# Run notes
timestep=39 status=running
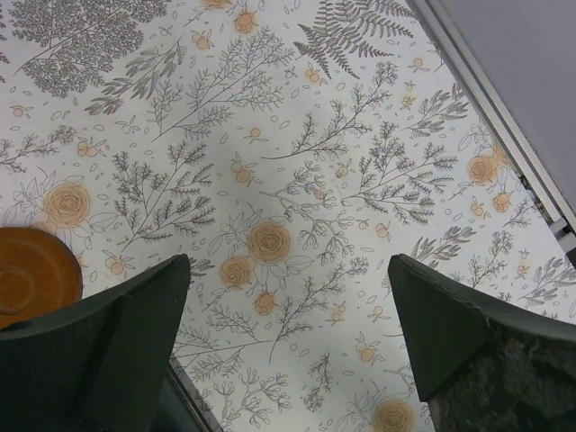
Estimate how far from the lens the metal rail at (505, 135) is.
14.6 in.
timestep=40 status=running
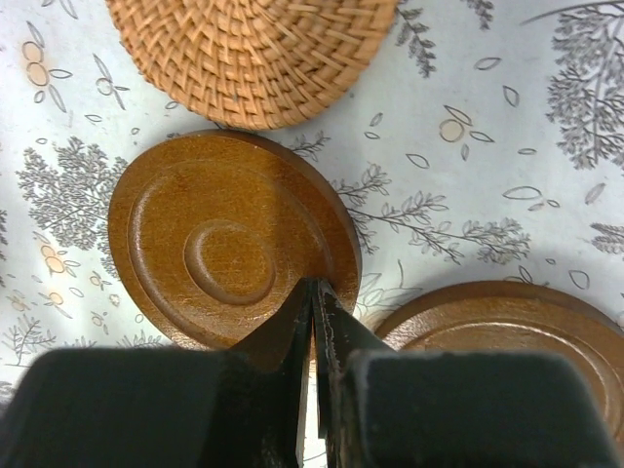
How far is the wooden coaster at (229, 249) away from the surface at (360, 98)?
approx 3.0 in
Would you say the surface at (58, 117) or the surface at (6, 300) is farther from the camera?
I think the surface at (6, 300).
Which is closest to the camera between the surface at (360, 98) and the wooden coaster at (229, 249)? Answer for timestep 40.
That would be the surface at (360, 98).
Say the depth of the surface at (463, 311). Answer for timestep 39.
About 3.4 in.
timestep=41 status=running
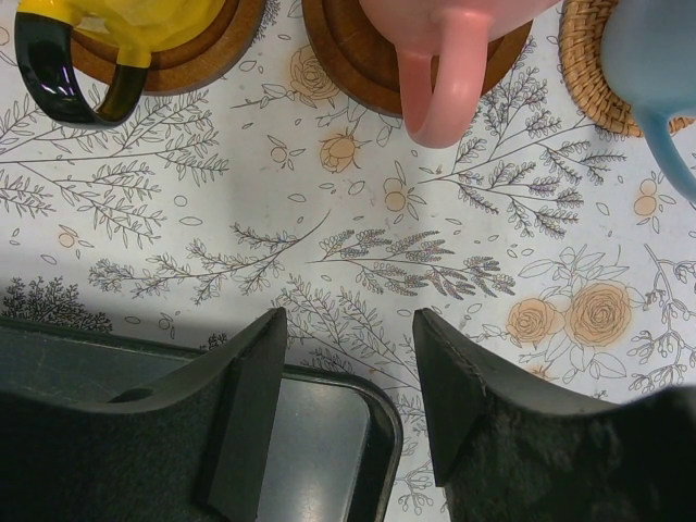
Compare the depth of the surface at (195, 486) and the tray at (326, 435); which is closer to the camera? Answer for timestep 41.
Looks like the surface at (195, 486).
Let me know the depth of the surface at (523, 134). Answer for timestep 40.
I'd say 4.7 in.
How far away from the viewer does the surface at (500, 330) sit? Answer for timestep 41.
9.5 in or so.
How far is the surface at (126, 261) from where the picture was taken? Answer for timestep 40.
I'd say 6.6 in.
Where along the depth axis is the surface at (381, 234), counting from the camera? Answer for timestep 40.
The camera is 5.7 in from the surface at (381, 234).
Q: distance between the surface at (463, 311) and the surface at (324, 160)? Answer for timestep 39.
Close to 10.2 in.
